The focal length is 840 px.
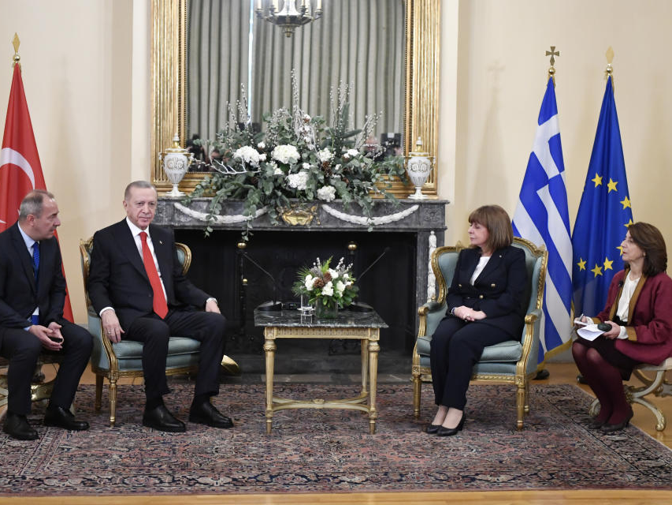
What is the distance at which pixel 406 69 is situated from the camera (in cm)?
674

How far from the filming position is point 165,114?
21.4 ft

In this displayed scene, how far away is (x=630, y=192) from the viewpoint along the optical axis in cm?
708

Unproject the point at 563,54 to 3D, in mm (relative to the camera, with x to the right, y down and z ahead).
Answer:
(1870, -1628, 6956)

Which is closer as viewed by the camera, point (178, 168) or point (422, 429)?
point (422, 429)

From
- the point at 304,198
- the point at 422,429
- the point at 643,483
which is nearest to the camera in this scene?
the point at 643,483

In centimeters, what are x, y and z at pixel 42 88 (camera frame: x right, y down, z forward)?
(-234, -130, 670)

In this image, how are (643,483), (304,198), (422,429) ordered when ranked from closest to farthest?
(643,483)
(422,429)
(304,198)

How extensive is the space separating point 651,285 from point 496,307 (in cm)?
91

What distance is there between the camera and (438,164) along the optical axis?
22.1 feet

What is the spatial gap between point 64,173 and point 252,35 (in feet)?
6.11

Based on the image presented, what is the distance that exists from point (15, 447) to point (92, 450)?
413mm

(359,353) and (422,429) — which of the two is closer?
(422,429)

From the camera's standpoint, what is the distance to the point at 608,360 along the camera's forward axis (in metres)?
4.96

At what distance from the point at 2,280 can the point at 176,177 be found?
1.91m

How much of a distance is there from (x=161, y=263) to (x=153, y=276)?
0.38 ft

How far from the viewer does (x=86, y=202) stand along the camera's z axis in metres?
6.77

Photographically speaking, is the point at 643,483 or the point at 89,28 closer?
the point at 643,483

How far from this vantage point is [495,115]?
6952 millimetres

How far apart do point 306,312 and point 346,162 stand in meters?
1.71

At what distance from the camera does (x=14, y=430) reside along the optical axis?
4.52 meters

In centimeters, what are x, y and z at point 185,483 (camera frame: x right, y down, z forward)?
(-69, 106, 388)

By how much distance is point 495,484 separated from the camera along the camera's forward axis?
3940mm
